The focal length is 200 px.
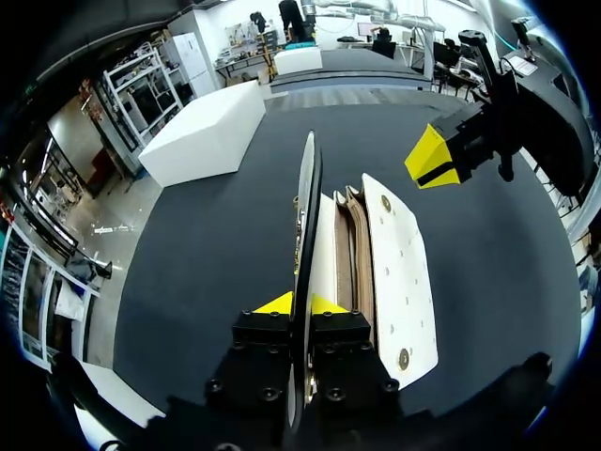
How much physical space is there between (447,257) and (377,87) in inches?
33.18

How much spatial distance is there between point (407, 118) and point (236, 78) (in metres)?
5.767

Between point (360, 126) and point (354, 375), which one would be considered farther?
point (360, 126)

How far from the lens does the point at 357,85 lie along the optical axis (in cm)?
94.4

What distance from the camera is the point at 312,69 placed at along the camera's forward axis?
3.634ft

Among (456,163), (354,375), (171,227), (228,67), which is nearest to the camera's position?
(354,375)

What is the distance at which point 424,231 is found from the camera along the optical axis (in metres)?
0.304

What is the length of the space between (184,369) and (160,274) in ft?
0.703

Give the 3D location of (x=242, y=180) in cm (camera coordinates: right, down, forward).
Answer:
(-14.0, -10.5, 46.4)

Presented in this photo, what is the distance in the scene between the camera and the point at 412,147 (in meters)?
0.437

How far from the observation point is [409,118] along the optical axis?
524mm

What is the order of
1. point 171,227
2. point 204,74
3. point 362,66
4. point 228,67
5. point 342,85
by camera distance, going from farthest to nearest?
1. point 228,67
2. point 204,74
3. point 362,66
4. point 342,85
5. point 171,227

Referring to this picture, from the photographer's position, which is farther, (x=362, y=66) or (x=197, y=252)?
(x=362, y=66)

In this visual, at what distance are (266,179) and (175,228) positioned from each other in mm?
256

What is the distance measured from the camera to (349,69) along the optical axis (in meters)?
0.992

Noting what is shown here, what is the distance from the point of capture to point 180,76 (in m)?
2.765

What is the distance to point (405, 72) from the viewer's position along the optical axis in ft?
3.032

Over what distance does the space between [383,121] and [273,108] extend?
43.9cm

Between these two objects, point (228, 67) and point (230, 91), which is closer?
point (230, 91)

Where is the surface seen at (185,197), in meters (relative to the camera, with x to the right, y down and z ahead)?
(-0.315, -0.072, 0.479)

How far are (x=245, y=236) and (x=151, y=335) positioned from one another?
30.0 cm

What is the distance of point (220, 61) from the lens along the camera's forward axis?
3.783 meters

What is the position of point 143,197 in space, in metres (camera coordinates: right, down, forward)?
(-2.204, -0.369, 2.136)
